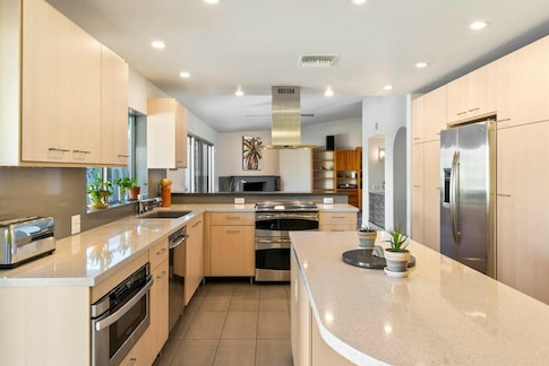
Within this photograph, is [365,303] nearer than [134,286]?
Yes

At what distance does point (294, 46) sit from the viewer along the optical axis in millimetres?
2931

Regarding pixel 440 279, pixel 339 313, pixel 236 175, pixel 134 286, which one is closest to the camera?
pixel 339 313

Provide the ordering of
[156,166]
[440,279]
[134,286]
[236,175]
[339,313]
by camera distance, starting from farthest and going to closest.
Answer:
[236,175]
[156,166]
[134,286]
[440,279]
[339,313]

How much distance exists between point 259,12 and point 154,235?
172 centimetres

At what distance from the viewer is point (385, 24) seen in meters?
2.47

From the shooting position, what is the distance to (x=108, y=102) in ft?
7.51

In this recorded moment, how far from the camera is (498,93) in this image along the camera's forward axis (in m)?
2.82

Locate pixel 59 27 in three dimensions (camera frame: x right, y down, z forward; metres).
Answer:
(-1.08, -0.79, 1.71)

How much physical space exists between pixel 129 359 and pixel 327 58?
2.81 meters

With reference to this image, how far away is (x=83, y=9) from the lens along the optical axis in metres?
2.22

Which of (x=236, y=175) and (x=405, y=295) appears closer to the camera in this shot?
(x=405, y=295)

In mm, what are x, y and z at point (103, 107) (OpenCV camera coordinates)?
(-1113, -493, 2228)

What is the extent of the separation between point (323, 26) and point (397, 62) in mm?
1224

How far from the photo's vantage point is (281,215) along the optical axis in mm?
4231

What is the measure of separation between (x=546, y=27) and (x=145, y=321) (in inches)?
136

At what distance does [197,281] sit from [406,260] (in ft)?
9.25

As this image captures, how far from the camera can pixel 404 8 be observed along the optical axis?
222 centimetres

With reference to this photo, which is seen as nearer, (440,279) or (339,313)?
(339,313)

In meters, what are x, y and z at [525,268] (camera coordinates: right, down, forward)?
(1.86, 0.63, 2.58)

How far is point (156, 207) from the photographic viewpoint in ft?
13.7

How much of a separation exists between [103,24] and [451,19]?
249 centimetres

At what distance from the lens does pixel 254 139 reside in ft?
35.0
